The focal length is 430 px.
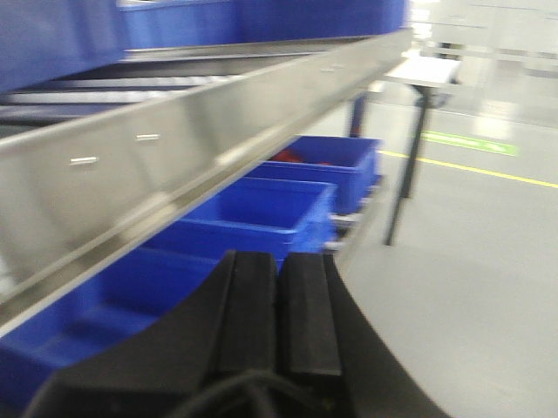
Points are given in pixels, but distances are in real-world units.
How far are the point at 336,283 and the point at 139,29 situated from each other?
4.811ft

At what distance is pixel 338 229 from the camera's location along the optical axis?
1252 mm

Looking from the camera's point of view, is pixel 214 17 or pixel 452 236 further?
pixel 452 236

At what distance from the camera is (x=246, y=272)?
0.353ft

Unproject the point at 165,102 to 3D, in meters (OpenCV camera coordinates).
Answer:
(-0.080, -0.065, 0.330)

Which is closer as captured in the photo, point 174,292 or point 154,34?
point 174,292

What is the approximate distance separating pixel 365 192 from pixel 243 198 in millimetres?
426

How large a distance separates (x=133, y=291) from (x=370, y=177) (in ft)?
2.866

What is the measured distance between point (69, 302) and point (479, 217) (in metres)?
1.920

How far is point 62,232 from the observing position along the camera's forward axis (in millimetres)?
264

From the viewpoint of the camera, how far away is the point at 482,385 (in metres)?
1.231

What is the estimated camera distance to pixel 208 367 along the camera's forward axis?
69mm

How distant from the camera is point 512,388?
4.022 ft

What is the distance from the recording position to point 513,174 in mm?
2695

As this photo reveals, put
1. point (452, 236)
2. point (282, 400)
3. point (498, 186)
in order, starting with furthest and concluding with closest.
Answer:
point (498, 186)
point (452, 236)
point (282, 400)

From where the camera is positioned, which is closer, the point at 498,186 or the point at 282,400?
the point at 282,400

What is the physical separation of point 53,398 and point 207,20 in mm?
1367

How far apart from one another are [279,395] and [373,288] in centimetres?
161.5

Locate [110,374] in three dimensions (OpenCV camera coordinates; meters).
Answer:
(-0.023, 0.027, 0.062)

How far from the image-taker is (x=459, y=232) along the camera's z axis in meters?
2.001

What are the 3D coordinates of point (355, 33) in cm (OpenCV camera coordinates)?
(22.1, -40.2, 112.5)

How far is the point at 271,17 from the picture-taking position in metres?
1.236

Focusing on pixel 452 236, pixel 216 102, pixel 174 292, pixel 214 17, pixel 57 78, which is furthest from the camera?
pixel 452 236
